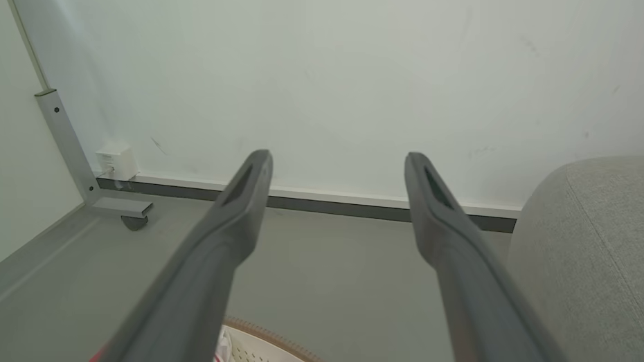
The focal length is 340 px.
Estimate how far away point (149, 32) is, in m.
0.777
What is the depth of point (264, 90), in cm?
77.1
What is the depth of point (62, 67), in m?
0.896
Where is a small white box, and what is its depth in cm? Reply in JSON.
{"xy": [113, 156], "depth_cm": 93.6}
